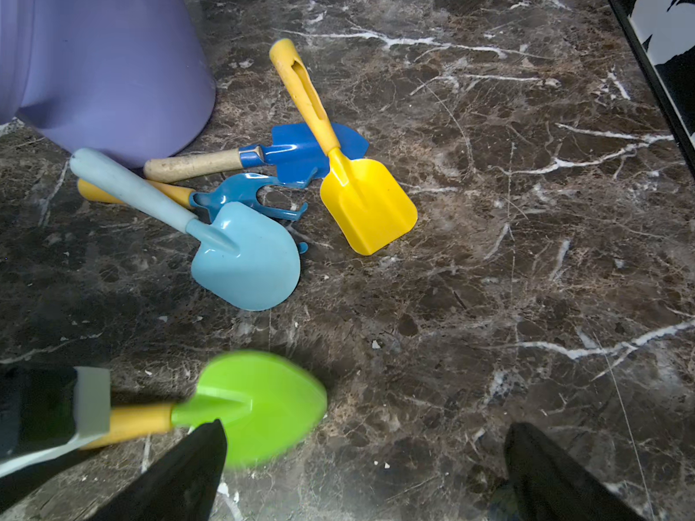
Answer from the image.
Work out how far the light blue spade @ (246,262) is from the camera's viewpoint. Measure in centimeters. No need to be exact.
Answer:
Approximately 26cm.
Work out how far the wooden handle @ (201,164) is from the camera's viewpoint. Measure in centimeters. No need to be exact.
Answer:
Approximately 28cm.
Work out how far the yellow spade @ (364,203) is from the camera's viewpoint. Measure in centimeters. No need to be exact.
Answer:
Approximately 27cm.
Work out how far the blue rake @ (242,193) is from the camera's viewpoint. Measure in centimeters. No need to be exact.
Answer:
Approximately 28cm.
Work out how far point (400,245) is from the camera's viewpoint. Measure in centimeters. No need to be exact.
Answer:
Approximately 27cm.
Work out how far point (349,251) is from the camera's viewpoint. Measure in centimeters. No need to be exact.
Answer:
Approximately 27cm.
